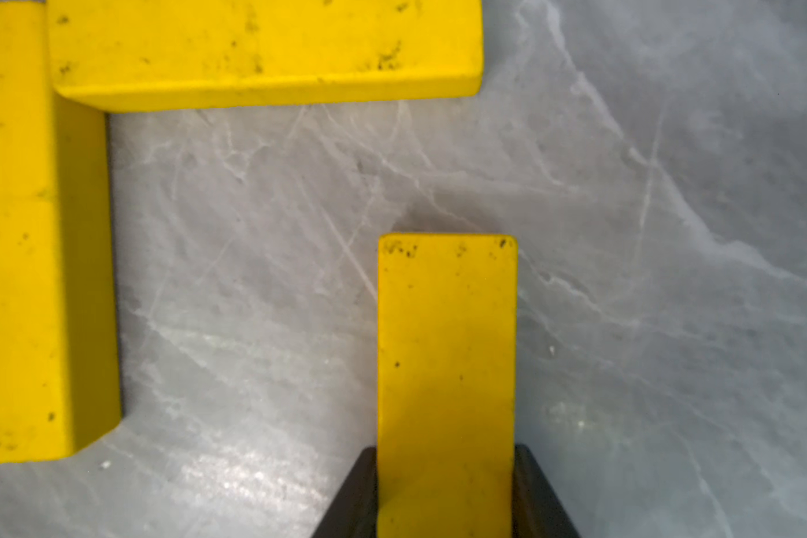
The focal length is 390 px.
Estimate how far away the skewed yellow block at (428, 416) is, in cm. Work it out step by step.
Actual size ≈ 2.9 cm
Edge pixels: (378, 416), (513, 418)
Size in pixels = √((513 − 378)² + (418 − 416)²) = 135 px
Depth = focal length × actual size ÷ size in pixels = 390 × 2.9 ÷ 135 = 8.4 cm
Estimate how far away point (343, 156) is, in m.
0.096
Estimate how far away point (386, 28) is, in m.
0.081
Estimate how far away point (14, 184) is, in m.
0.081
